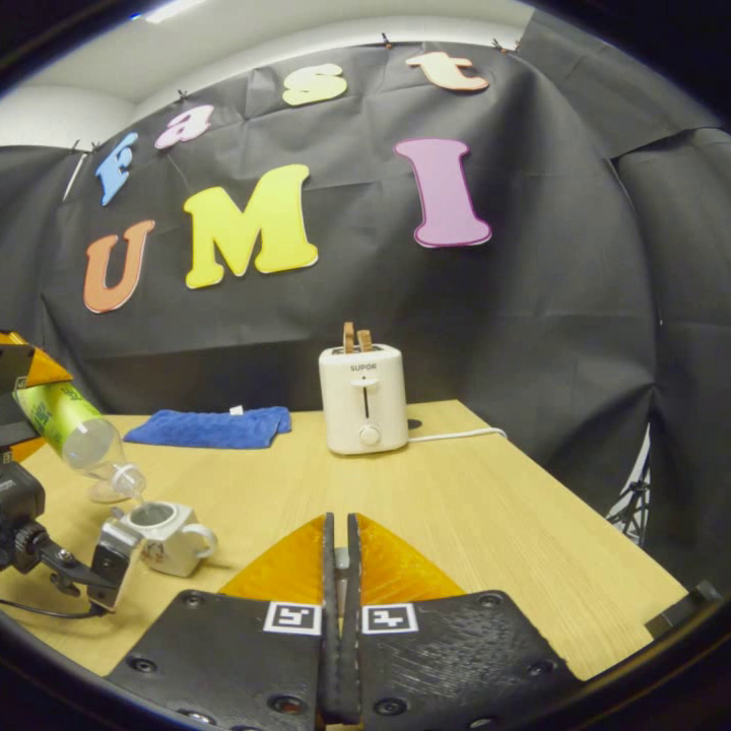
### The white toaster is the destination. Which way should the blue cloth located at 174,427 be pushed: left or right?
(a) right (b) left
(a)

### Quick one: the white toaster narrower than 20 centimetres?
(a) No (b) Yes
(b)

